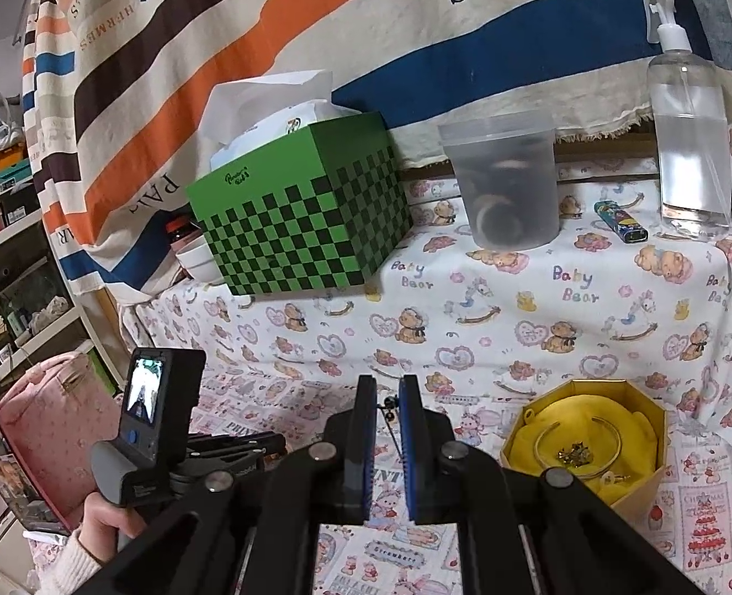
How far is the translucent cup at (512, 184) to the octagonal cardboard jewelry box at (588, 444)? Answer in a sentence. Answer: The octagonal cardboard jewelry box at (588, 444) lies at a distance from the translucent cup at (512, 184) of about 7.8 inches.
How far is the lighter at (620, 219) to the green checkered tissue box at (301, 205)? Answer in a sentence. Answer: The green checkered tissue box at (301, 205) lies at a distance from the lighter at (620, 219) of about 10.0 inches.
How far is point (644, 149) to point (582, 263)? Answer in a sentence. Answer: Point (582, 263) lies at a distance from point (644, 149) of about 6.6 inches.
